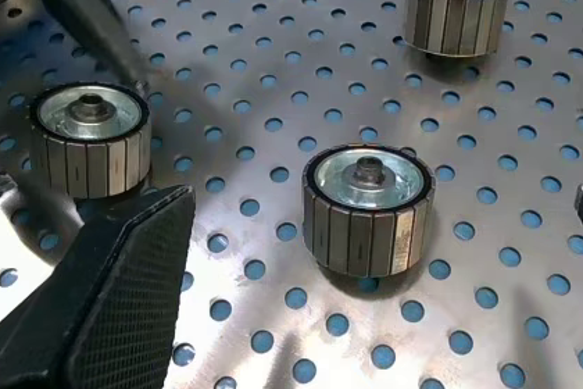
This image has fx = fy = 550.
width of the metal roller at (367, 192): 0.03 metres
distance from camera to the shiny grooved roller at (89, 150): 0.15 metres
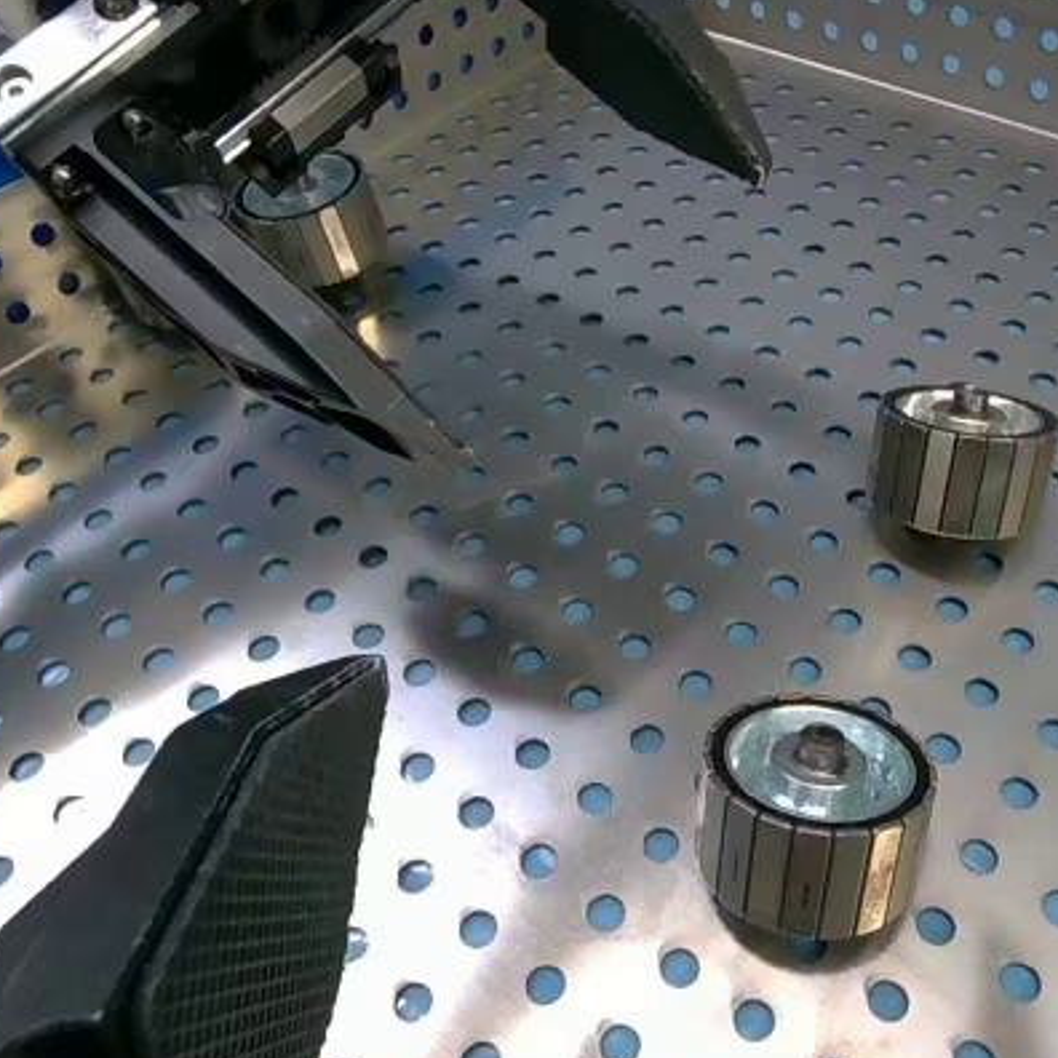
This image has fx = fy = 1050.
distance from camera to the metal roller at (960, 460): 0.20 metres
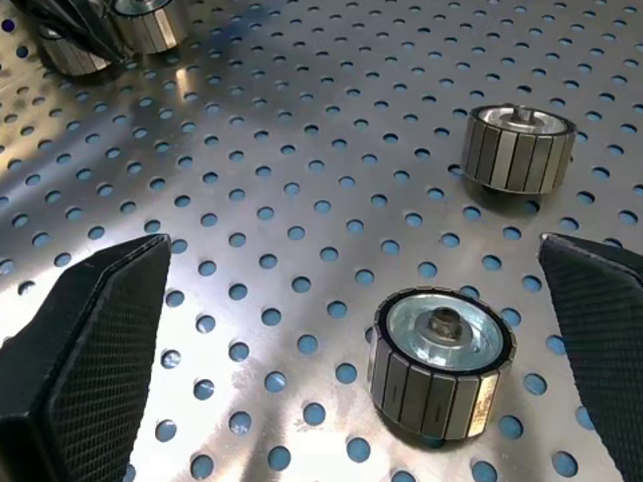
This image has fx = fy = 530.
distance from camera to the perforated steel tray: 0.22 metres
